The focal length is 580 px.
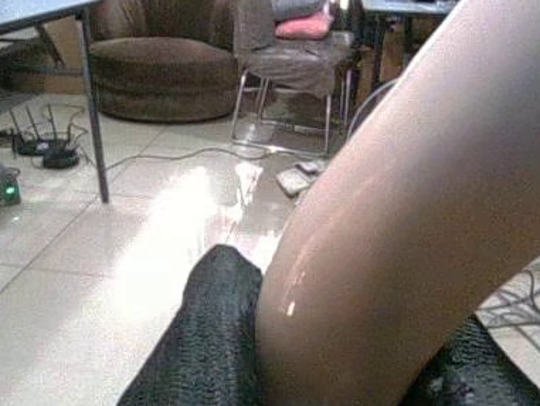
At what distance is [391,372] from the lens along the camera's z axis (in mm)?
64

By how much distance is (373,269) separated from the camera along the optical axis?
61 millimetres

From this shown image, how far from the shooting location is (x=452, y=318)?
6.3cm

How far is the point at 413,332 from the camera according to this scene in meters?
0.062

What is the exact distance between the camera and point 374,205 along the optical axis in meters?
0.062

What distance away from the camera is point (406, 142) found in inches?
2.44

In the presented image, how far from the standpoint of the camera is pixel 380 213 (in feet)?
0.201

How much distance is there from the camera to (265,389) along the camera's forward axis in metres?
0.071

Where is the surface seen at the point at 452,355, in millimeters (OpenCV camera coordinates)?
(21, 18, 65)

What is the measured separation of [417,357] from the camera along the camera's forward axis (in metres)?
0.063
